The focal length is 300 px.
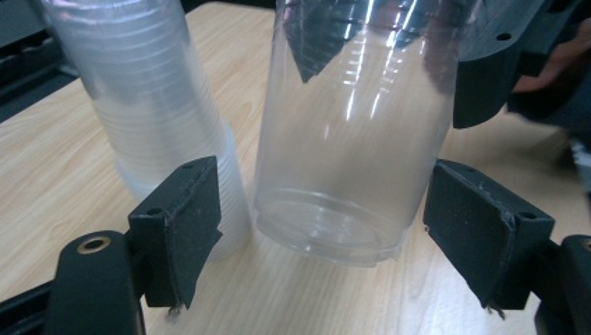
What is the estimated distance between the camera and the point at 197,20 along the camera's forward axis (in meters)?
0.548

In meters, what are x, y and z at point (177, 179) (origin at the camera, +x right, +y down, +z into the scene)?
(-0.033, 0.003, 0.086)

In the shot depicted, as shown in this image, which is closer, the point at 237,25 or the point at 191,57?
the point at 191,57

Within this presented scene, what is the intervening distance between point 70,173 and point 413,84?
1.077 feet

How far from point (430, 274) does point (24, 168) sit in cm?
38.9

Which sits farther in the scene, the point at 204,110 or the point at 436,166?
the point at 204,110

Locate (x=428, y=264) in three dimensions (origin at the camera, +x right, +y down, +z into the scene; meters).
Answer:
(0.100, 0.072, 0.226)

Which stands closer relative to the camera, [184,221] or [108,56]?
[184,221]

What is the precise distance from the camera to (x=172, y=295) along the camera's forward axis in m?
0.072

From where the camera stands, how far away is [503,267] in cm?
7.2

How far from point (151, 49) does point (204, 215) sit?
0.082 meters

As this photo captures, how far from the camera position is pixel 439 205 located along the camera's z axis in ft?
0.318

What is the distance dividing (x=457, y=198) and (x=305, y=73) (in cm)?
6.5

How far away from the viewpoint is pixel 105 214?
26.4cm

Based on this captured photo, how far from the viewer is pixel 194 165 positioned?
95 mm

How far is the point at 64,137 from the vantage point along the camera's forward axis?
33.4 centimetres

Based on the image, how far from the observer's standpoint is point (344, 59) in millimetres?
104
